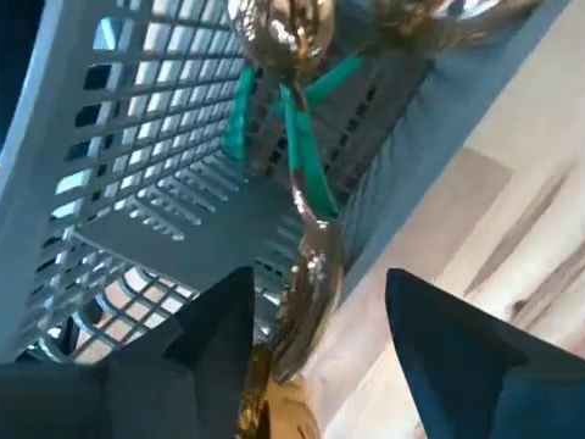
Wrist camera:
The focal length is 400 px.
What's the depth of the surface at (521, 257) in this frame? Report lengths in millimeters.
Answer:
I'd estimate 234 mm.
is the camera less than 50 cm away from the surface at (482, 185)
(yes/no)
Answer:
yes
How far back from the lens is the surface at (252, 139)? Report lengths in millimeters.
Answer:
Somewhere near 245 mm.
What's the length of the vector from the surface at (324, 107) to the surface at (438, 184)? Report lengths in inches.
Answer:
It comes to 3 in.
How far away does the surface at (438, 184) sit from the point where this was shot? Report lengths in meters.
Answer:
Somewhere near 0.23 m.
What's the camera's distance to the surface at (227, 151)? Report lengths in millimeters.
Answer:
246 mm, roughly.
